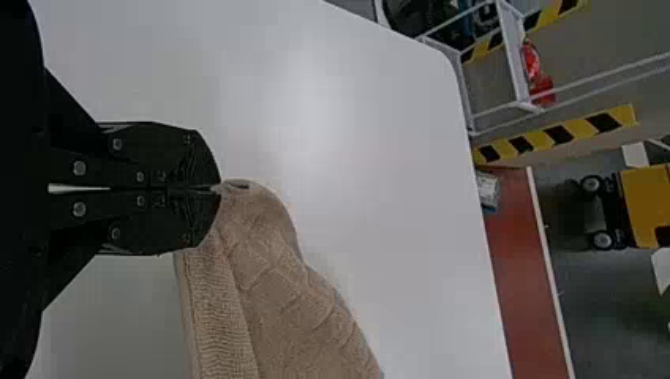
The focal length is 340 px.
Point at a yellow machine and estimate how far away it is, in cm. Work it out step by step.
Position in the image: (634, 193)
Edges: (624, 171), (624, 247)
Span in pixels = 247 - 171 = 76 px
Physical span: about 71.5 cm
Distance from the camera = focal length * physical span / span in pixels = 340 * 71.5 / 76 = 319.9 cm
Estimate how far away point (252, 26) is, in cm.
30.6
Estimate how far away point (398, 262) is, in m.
0.364
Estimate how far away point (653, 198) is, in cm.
295.8
